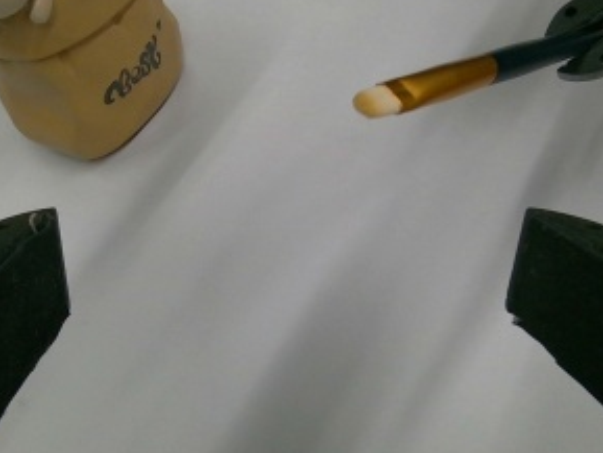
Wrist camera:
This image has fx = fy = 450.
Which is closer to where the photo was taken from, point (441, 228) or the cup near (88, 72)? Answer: cup near (88, 72)
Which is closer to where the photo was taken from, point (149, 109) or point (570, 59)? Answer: point (570, 59)
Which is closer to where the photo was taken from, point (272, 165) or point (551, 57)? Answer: point (551, 57)
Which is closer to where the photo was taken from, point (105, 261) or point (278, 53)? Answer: point (105, 261)
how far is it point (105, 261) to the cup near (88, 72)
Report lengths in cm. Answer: 7.4
